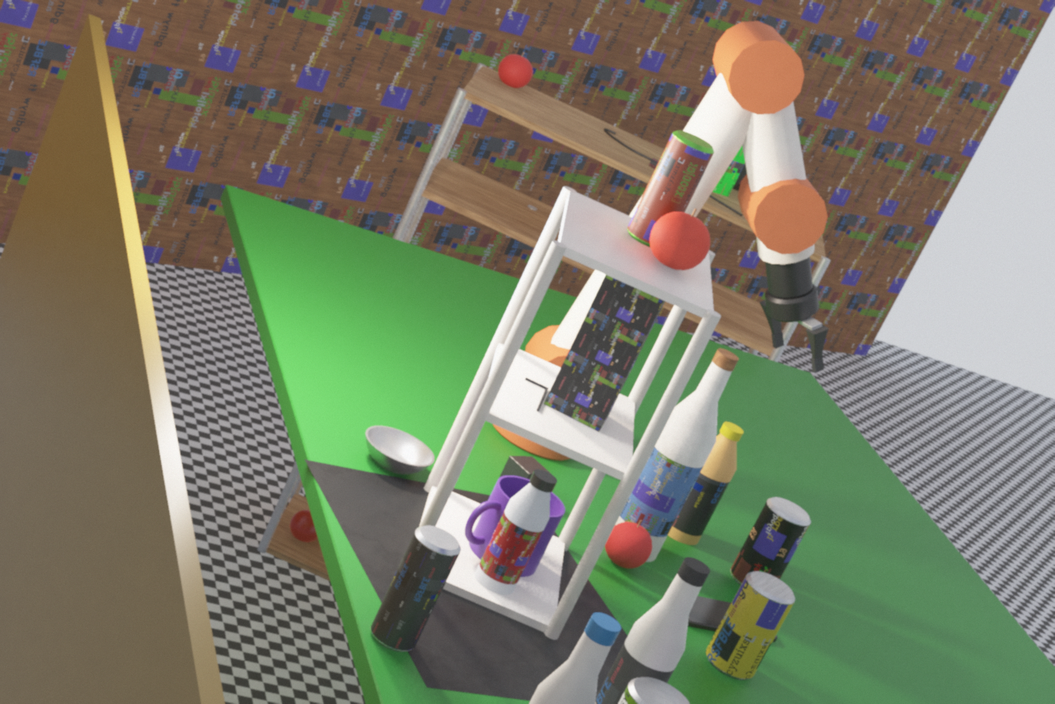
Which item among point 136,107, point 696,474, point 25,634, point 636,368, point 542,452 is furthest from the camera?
point 136,107

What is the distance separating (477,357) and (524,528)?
0.775 m

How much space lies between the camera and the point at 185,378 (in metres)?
4.597

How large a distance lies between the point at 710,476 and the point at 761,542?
0.114 meters

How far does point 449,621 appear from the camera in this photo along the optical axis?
7.076 feet

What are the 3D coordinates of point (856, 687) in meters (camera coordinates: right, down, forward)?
(0.426, 0.434, 2.462)

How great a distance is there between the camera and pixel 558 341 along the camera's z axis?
105.82 inches

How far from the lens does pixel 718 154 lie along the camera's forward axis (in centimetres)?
257.8

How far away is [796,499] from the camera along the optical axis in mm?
2995

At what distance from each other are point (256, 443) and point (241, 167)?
1031mm

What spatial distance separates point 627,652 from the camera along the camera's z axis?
2.014 metres

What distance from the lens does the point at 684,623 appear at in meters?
2.002

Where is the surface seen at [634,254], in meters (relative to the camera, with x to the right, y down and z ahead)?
(0.122, -0.111, 2.167)

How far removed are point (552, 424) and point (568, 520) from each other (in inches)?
11.14

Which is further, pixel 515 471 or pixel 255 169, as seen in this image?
pixel 255 169

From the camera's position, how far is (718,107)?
2.562 m
